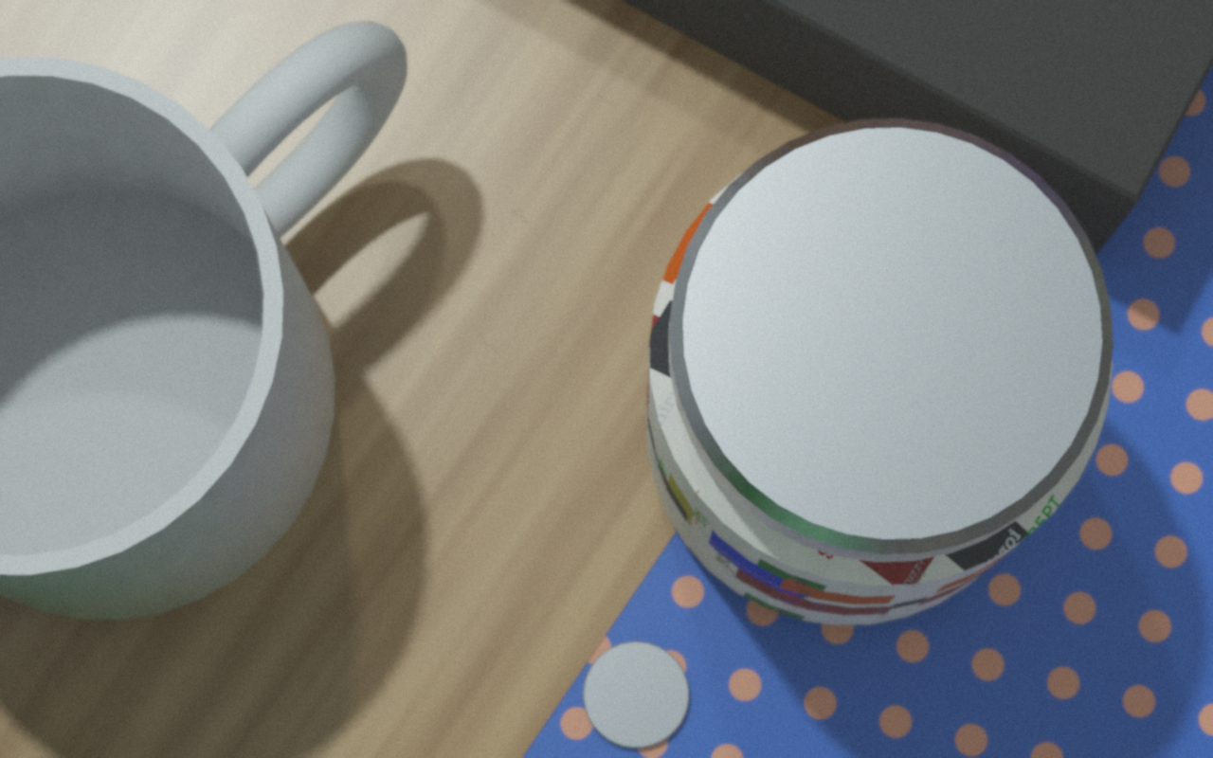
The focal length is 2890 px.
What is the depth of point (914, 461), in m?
0.425
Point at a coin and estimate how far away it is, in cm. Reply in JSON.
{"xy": [636, 694], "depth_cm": 51.7}
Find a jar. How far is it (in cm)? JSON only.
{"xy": [875, 369], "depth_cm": 42.8}
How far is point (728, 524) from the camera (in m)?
0.444
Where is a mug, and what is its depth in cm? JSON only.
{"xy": [165, 321], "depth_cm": 52.7}
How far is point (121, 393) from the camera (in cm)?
52.4
